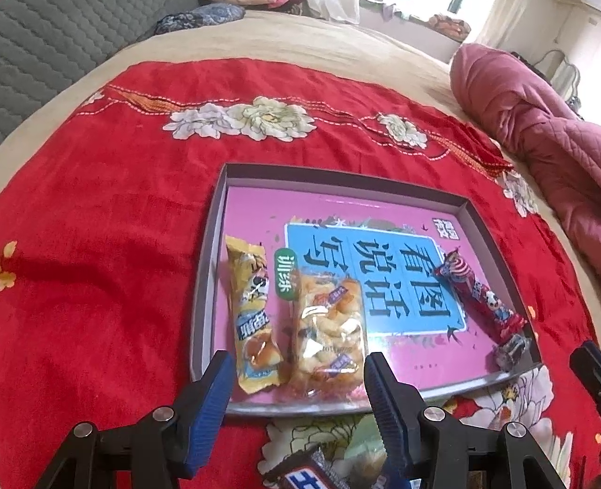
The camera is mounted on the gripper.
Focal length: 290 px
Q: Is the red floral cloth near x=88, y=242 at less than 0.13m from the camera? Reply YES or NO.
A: NO.
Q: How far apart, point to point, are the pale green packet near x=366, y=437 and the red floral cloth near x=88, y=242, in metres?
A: 0.250m.
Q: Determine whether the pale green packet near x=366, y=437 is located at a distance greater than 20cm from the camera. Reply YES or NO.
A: NO.
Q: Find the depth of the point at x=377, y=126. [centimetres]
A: 43.2cm.
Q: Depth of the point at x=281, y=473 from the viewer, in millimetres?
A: 134mm.
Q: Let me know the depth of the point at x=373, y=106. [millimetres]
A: 484mm.
